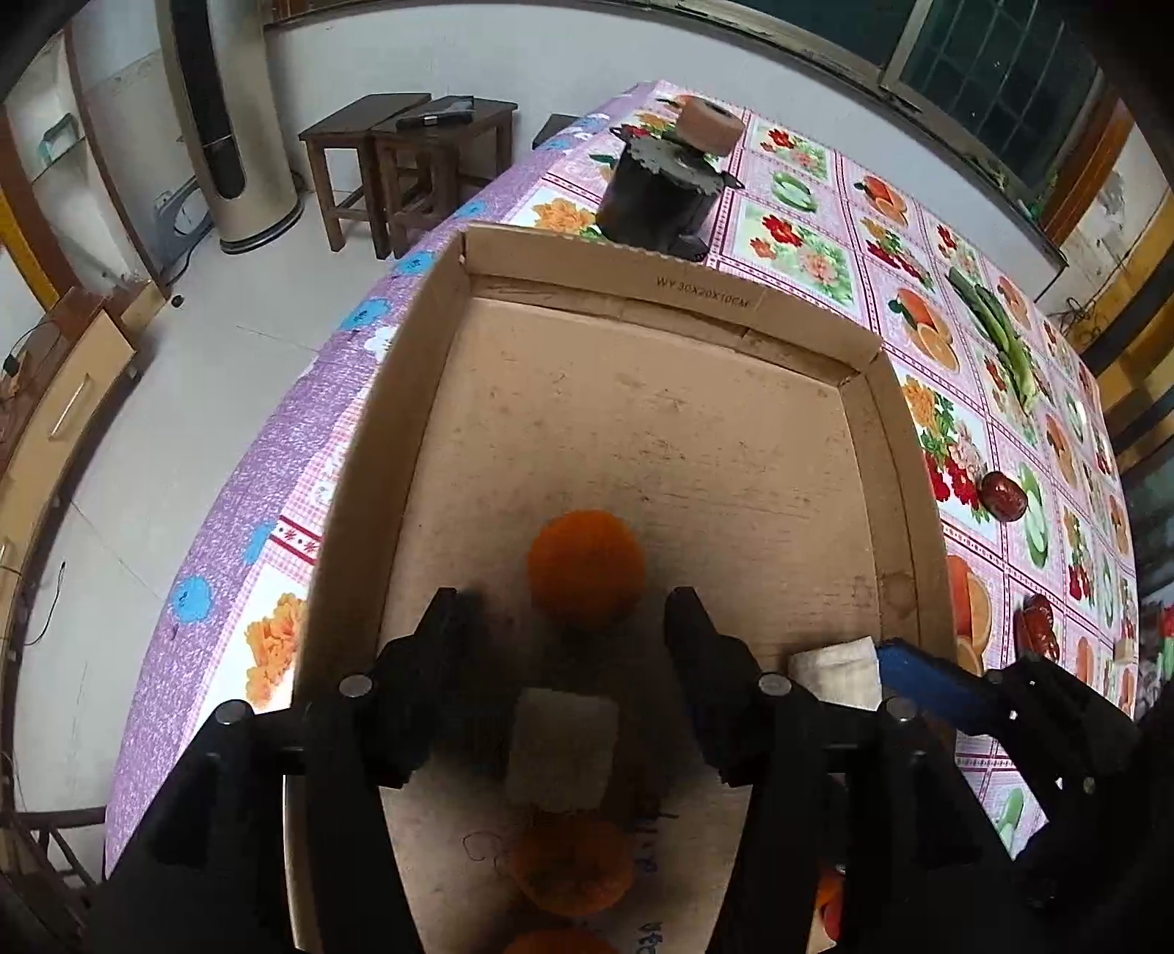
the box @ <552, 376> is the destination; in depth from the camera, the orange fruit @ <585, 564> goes farther
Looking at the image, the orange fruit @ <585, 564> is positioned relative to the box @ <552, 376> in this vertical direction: down.
